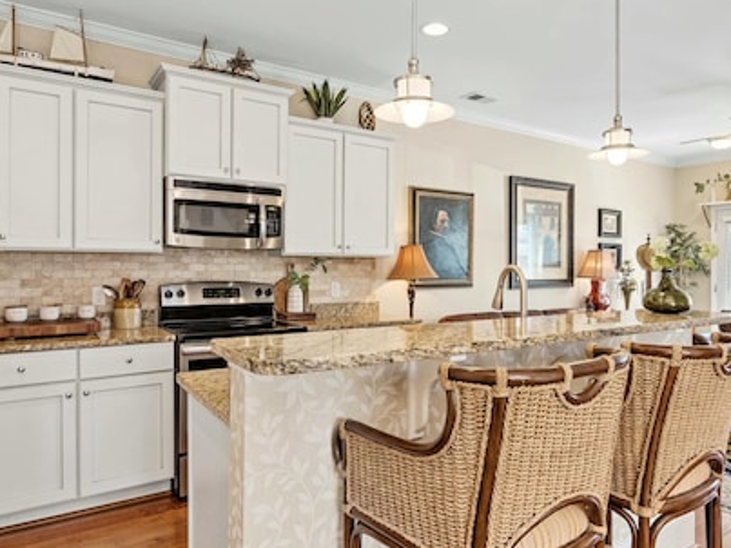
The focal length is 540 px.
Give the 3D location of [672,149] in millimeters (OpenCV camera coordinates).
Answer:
(3735, -1510, 6290)

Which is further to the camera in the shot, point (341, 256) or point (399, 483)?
point (341, 256)

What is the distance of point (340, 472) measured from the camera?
1527 millimetres

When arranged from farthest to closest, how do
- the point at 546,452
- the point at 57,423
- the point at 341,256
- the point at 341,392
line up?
the point at 341,256, the point at 57,423, the point at 341,392, the point at 546,452

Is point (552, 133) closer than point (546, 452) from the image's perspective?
No

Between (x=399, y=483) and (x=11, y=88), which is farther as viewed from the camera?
(x=11, y=88)

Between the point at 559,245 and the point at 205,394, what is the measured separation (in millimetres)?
4807

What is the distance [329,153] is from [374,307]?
1295 millimetres

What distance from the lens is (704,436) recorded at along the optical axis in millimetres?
1595

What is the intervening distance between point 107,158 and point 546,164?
4.22 meters

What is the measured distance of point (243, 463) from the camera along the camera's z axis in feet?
4.59

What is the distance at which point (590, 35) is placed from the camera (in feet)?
10.6

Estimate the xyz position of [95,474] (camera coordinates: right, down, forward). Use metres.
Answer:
(-1.38, 1.03, 2.93)

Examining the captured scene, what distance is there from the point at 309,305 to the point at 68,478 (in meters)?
1.77

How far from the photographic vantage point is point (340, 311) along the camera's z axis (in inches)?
167

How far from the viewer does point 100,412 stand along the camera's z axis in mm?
2923

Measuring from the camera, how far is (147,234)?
331cm

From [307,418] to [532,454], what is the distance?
24.0 inches

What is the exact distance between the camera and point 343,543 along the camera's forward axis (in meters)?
1.53

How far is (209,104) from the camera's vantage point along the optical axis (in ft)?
11.0

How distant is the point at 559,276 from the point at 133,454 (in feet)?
14.4

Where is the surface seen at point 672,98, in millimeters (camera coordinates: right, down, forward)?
(2617, -1491, 4395)

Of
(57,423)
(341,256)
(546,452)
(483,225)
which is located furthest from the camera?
(483,225)
